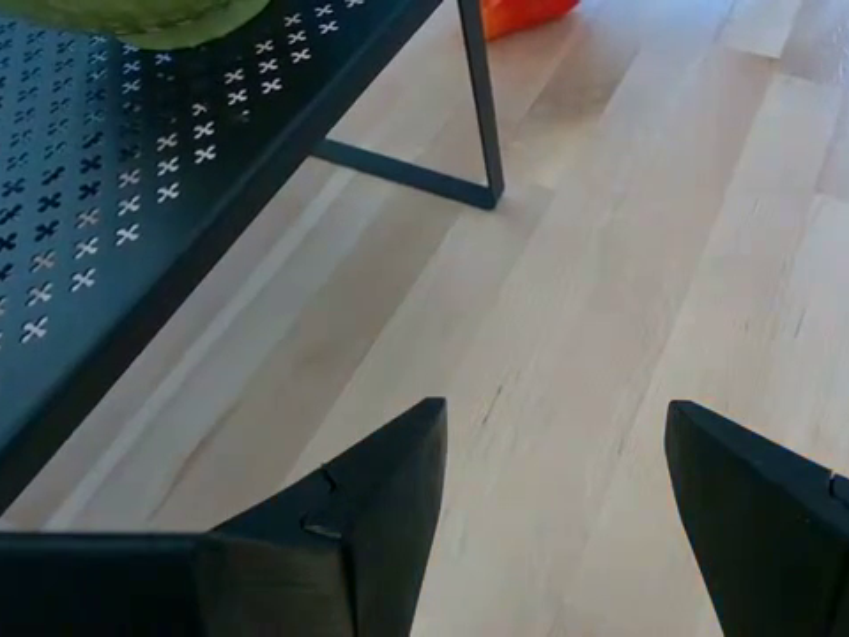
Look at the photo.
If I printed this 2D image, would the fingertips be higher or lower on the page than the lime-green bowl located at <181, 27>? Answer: lower
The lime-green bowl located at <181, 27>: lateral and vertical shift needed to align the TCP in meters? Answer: left: 0.113 metres, up: 0.083 metres
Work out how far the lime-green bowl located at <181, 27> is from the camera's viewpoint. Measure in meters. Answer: about 0.182 metres
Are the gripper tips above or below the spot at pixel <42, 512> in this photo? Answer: above
